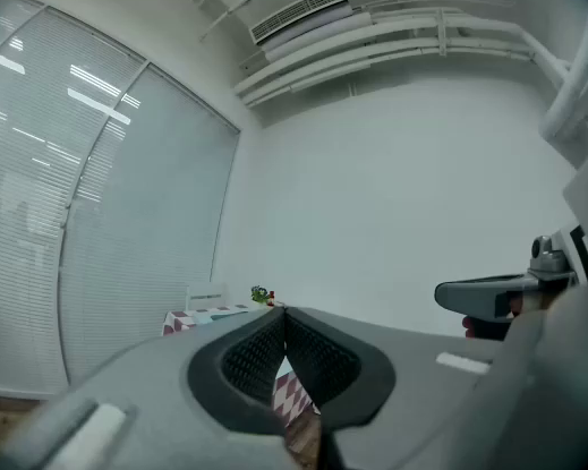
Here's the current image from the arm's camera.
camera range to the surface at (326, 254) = 1.18 m
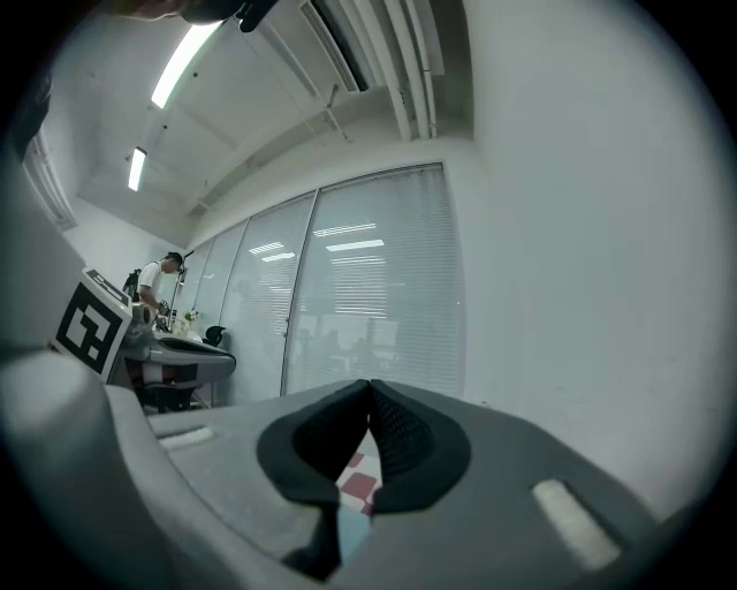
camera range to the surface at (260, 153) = 1.99 m
